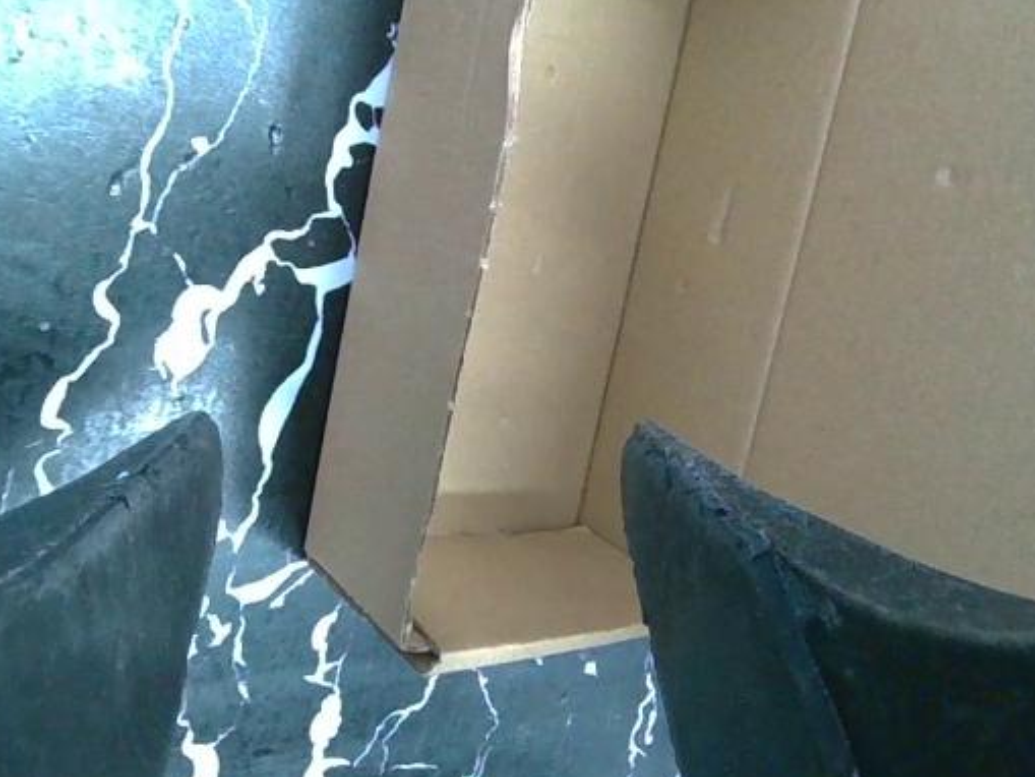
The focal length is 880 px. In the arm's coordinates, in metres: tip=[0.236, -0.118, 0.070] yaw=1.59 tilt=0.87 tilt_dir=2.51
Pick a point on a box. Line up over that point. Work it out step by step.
Box: pixel (838, 186)
Going straight down, the gripper lands at: (271, 360)
Gap right in the picture ≈ 0.116 m
Gap up in the picture ≈ 0.037 m
Picture right, in the arm's axes = (cos(yaw), sin(yaw)) = (cos(1.59), sin(1.59)) = (-0.019, 1.000)
Picture up, in the arm's axes = (-sin(yaw), cos(yaw)) = (-1.000, -0.019)
Move = gap right × picture right + gap up × picture up = 0.116 × (-0.019, 1.000) + 0.037 × (-1.000, -0.019) = (-0.039, 0.115) m
New position = tip + move = (0.236, -0.118) + (-0.039, 0.115) = (0.197, -0.003) m
Distance to move = √((-0.039)² + 0.115²) = 0.121 m
Lined up already (within 0.02 m)? 0.121 ≥ 0.02, so no
